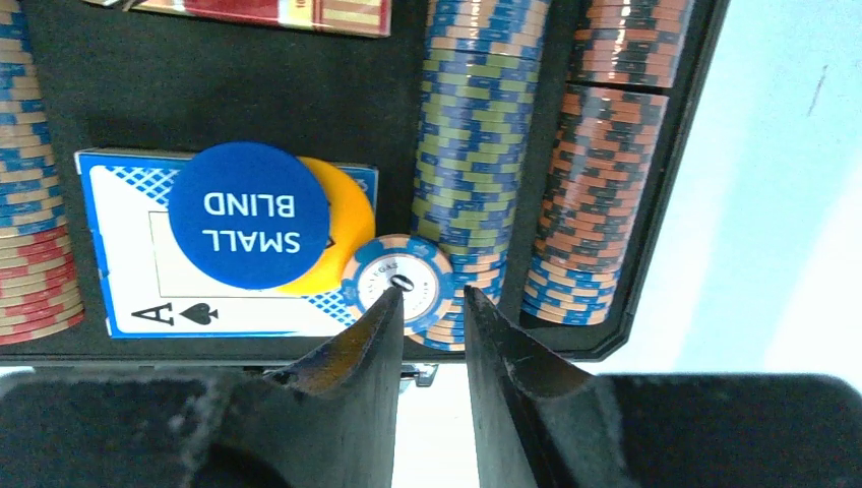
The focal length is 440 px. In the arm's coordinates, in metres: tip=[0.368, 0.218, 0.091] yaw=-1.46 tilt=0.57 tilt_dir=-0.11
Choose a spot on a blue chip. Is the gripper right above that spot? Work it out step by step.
Blue chip: at (246, 198)
Where the gripper would land: (432, 293)
Offset right in the image ≈ -0.058 m
Offset up in the image ≈ 0.035 m
Image right, in the arm's axes = (cos(yaw), sin(yaw)) = (cos(-1.46), sin(-1.46)) = (0.111, -0.994)
Image up, in the arm's axes = (-sin(yaw), cos(yaw)) = (0.994, 0.111)
Move = offset right × image right + offset up × image up = -0.058 × (0.111, -0.994) + 0.035 × (0.994, 0.111) = (0.028, 0.062) m
New position = tip + move = (0.368, 0.218) + (0.028, 0.062) = (0.396, 0.280) m
Length of the move = √(0.028² + 0.062²) = 0.068 m
Lined up (within 0.02 m)? 0.068 ≥ 0.02, so no
